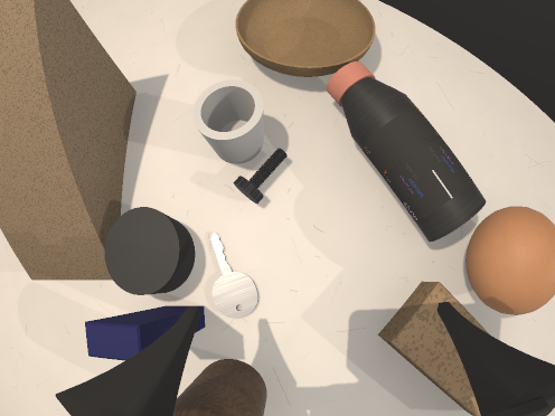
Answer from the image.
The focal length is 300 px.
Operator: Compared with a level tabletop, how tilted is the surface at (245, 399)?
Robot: around 90 deg
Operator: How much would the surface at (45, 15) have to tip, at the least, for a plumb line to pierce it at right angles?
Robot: around 90 deg
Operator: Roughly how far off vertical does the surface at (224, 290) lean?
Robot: around 90 deg
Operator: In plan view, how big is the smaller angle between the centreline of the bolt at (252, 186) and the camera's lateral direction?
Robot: around 50 deg
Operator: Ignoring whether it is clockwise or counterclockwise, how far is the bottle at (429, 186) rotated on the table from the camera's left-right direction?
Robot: around 56 deg
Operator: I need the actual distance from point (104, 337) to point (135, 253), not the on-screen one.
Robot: around 3 in
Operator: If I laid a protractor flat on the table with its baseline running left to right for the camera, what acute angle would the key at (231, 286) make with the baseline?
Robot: around 71 deg
